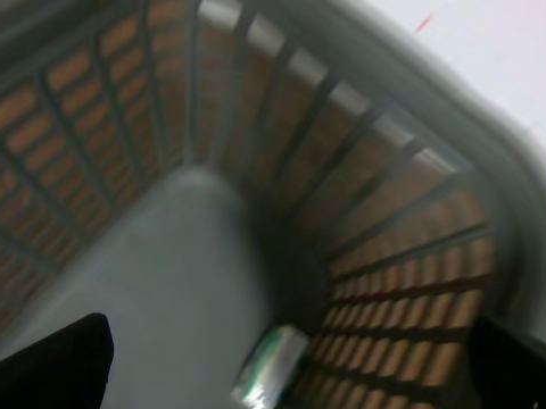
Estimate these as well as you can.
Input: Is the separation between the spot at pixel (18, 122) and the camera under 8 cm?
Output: No
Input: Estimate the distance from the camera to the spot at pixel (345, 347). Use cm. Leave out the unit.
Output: 30.6
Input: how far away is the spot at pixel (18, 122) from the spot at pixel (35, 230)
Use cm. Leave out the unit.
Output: 10.0
